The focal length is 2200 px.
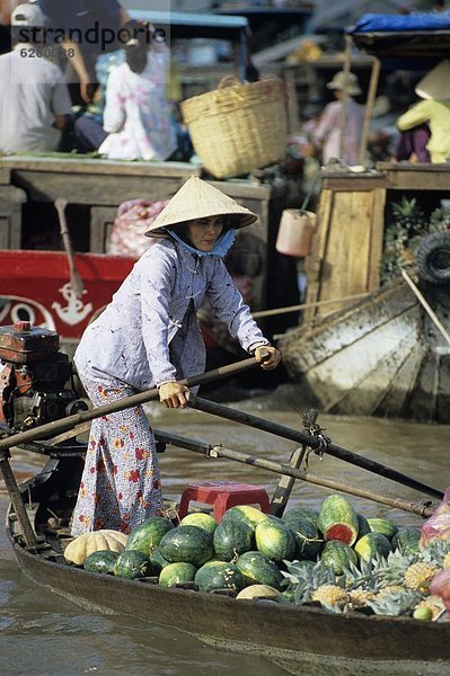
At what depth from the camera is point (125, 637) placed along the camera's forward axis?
8679 mm

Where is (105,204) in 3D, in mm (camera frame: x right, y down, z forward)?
(-996, -1113, 18290)

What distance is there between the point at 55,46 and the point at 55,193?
2341mm

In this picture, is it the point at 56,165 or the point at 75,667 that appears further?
the point at 56,165

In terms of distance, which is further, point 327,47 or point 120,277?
point 327,47

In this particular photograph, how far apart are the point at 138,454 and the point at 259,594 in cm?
206

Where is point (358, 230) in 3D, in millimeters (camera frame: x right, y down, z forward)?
(1048, -848, 17285)

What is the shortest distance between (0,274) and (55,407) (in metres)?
7.47

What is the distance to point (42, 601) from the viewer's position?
9.46 meters

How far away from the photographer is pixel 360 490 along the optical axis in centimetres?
904

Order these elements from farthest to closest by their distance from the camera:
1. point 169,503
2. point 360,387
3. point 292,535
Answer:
point 360,387 > point 169,503 > point 292,535

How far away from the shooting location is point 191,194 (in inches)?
370

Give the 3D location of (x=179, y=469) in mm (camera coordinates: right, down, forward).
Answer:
(-296, 862, 14409)

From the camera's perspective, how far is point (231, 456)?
968cm

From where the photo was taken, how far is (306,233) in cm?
1746

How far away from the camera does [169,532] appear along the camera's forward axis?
859cm

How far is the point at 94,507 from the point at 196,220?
1416 mm

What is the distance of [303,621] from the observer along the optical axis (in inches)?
292

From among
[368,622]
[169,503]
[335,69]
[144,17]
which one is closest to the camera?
[368,622]

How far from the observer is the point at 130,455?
9771mm

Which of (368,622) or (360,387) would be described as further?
(360,387)

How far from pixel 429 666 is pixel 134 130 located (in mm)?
11999

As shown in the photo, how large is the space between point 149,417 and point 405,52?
4.83 m
